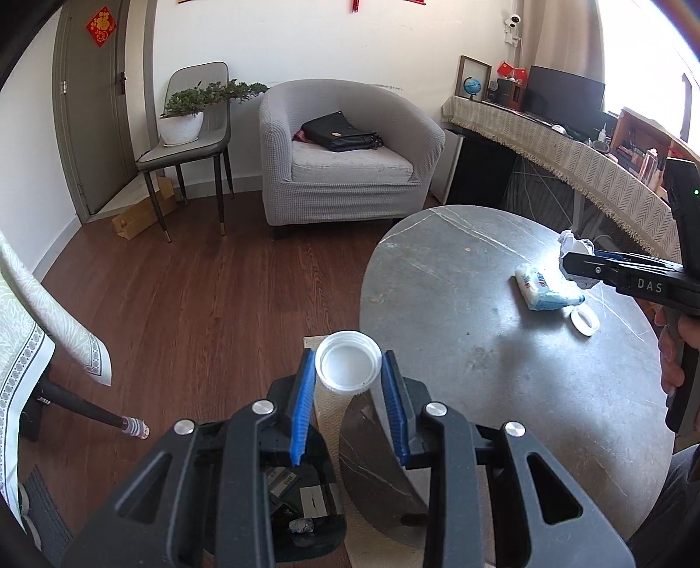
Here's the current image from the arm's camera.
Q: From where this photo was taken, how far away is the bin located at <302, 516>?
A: about 41.8 centimeters
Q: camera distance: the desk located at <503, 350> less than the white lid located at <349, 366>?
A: no
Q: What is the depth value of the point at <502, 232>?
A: about 32.4 centimeters
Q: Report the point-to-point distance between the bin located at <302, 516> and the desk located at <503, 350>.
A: about 54.6 centimeters
